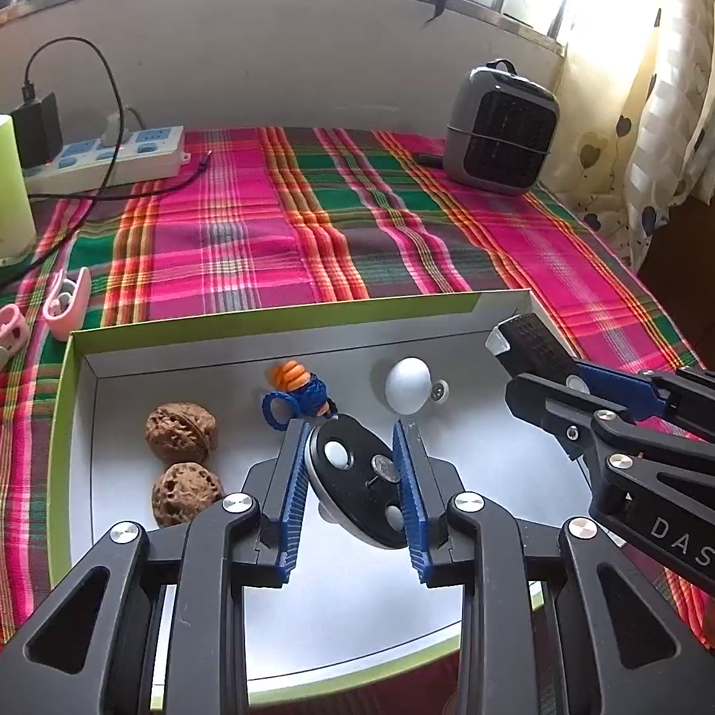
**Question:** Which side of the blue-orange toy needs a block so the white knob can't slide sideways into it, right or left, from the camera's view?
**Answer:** right

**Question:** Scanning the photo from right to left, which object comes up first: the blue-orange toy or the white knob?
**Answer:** the white knob

